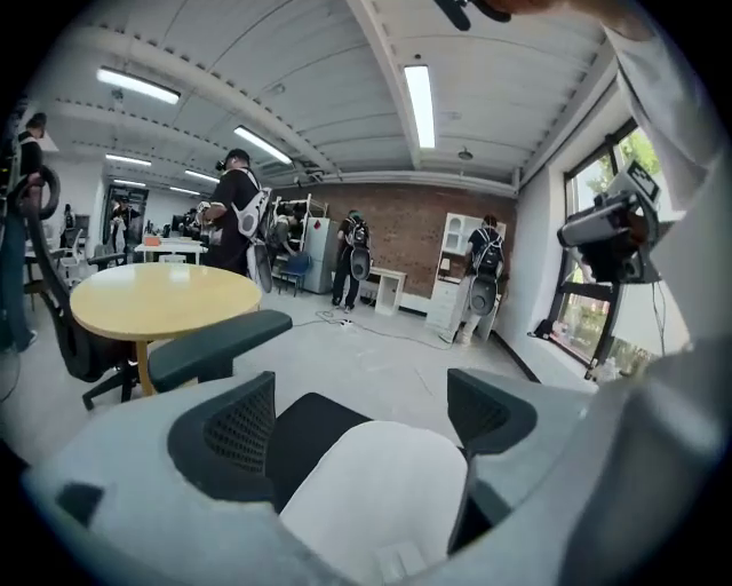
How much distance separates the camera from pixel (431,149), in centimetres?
227.5cm

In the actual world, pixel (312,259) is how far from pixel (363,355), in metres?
2.365m

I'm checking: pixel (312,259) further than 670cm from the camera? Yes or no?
no

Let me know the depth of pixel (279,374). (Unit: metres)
1.075m

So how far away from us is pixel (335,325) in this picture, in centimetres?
211.0cm

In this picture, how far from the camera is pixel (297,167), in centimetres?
326.7cm

